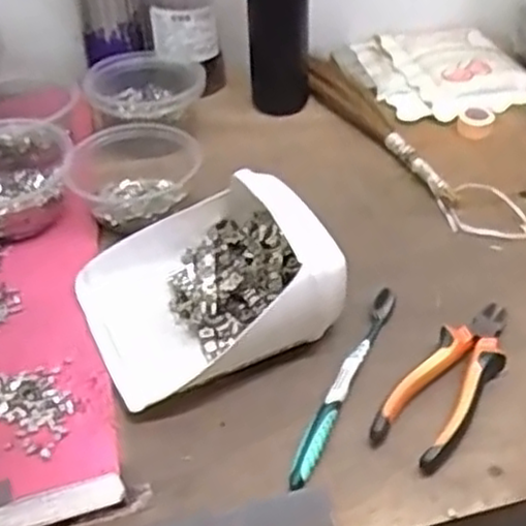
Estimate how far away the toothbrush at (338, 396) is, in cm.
54.7
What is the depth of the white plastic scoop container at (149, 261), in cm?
56.7
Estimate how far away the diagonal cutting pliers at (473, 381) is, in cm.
54.9
